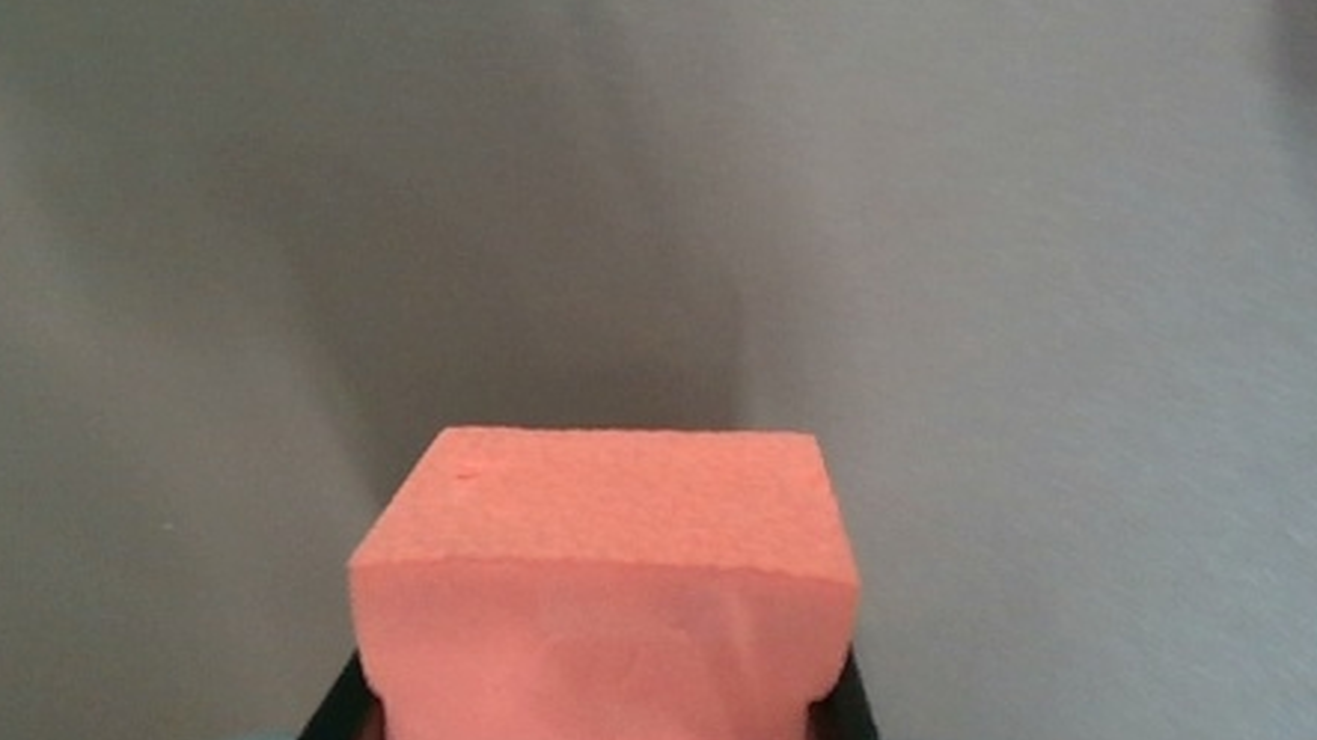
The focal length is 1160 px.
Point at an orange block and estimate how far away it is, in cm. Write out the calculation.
Location: (607, 616)
Endpoints: (385, 705), (804, 715)
Size in pixels = √((804 - 385)² + (715 - 705)²) = 419 px
Real size ≈ 4.8 cm
Distance from the camera = focal length × real size / size in pixels = 1160 × 4.8 / 419 = 13.3 cm
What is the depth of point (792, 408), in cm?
21.4
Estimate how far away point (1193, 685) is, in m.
0.210
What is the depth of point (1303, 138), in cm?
19.4
